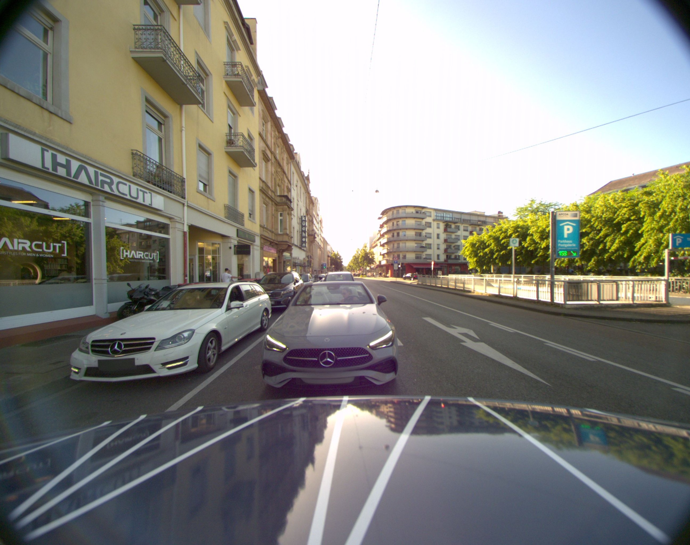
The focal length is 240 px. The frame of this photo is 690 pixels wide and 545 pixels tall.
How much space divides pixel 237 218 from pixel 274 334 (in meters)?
13.5

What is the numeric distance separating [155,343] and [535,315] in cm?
1199

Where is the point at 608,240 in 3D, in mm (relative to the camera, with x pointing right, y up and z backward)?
(19486, 2535, -17987)

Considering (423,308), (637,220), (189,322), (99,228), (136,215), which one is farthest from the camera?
(637,220)

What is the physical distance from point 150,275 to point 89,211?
4.56m

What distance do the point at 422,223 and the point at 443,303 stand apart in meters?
53.8

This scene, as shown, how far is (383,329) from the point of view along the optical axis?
3.62 meters

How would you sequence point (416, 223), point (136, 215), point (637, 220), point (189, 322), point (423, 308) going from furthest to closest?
point (416, 223) → point (637, 220) → point (423, 308) → point (136, 215) → point (189, 322)

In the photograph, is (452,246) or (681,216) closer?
(681,216)

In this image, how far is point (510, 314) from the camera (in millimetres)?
9625

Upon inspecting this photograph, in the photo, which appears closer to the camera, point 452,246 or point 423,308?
point 423,308

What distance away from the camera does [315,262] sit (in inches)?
2212

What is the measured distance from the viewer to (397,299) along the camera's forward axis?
46.9ft

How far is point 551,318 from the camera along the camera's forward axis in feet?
29.3

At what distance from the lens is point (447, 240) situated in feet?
213

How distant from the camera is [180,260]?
995 centimetres

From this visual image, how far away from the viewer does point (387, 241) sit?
65783mm

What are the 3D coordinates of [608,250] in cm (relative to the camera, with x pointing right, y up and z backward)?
(1969, 189, -1817)

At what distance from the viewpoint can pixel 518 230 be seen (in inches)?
1081

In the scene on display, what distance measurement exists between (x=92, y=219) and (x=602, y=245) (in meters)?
28.9

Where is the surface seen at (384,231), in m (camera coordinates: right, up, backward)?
(10.22, 11.79, -65.17)

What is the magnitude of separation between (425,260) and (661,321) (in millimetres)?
54877

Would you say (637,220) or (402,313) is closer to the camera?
(402,313)
